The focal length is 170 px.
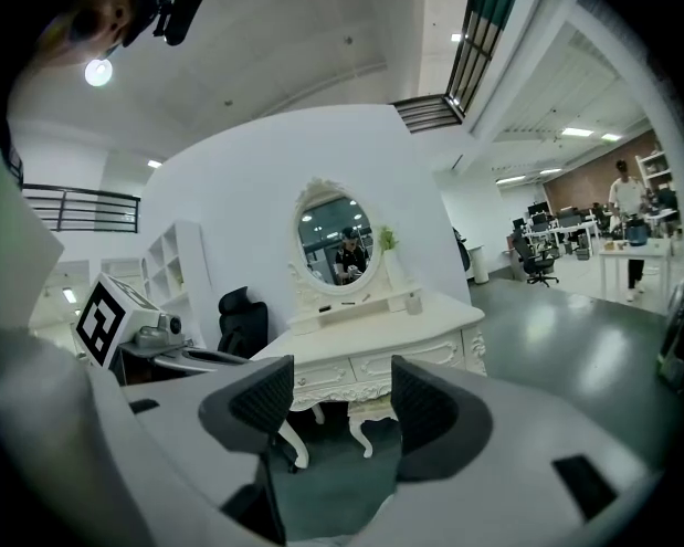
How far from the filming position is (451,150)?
6.865 ft

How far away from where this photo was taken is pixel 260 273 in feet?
3.676

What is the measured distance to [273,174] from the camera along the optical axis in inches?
41.24

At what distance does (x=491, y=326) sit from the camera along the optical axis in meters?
1.578

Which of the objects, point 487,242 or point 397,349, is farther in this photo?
point 487,242

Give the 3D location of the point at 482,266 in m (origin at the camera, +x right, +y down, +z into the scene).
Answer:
(2.754, -0.133, 2.718)

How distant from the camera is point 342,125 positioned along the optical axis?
0.915 metres

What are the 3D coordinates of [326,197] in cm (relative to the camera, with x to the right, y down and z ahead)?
(-9.3, -46.1, 95.2)

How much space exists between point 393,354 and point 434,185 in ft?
3.048

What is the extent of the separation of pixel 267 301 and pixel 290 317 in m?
0.206

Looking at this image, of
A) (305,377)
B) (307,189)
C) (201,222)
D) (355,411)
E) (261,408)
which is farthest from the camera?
(201,222)

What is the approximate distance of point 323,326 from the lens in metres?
0.879

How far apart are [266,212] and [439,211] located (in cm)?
111.2

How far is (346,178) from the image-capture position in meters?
0.940

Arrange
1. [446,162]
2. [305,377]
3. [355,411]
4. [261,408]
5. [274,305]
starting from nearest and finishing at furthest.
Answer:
[261,408]
[305,377]
[355,411]
[274,305]
[446,162]

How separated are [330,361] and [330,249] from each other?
0.635m

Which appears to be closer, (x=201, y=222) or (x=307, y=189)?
(x=307, y=189)

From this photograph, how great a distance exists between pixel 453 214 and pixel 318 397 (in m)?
3.749

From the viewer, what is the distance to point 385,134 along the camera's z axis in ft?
2.844

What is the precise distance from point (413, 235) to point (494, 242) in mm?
3373

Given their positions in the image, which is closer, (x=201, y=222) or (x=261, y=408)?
(x=261, y=408)

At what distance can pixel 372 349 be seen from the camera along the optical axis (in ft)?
1.695

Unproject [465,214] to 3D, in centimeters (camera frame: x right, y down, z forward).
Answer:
(254.3, -120.6, 287.6)
